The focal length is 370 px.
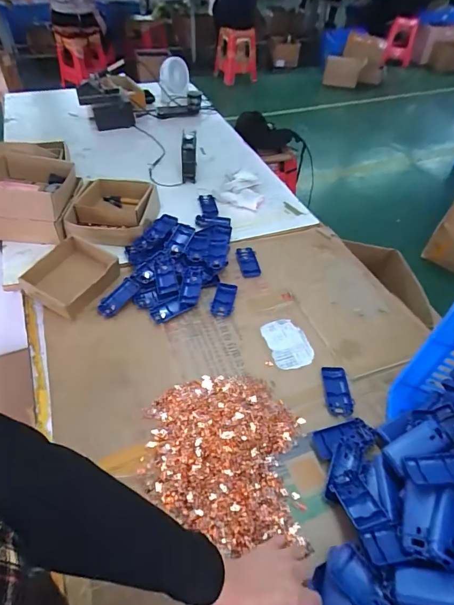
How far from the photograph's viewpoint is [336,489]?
0.545 meters

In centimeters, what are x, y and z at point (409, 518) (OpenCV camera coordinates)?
(23.4, 27.6, 47.8)

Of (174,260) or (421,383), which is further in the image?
(174,260)

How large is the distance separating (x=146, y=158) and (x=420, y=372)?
0.995m

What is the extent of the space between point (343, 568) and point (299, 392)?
0.877 ft

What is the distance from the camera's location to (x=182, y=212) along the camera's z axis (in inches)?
39.69

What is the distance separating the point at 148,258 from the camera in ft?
2.777

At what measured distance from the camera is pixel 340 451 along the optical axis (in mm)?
580

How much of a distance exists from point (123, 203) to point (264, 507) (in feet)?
2.602

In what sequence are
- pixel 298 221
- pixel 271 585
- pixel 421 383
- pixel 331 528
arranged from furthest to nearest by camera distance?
pixel 298 221
pixel 421 383
pixel 331 528
pixel 271 585

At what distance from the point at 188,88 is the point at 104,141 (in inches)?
20.01

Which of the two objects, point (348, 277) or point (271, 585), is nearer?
point (271, 585)

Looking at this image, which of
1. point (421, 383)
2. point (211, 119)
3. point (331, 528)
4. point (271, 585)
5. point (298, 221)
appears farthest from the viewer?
point (211, 119)

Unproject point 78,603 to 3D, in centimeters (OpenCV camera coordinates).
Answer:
(-18.5, 37.6, 46.4)

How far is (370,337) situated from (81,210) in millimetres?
720

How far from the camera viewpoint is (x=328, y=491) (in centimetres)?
54.9

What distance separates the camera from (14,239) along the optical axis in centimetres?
87.6

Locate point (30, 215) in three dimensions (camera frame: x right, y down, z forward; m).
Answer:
(-0.436, -0.193, 0.819)

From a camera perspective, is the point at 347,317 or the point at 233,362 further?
the point at 347,317

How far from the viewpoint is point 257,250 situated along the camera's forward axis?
926 mm

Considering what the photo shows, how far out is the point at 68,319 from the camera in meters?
0.776

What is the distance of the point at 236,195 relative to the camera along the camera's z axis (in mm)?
1068

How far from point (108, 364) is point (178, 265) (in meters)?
0.263
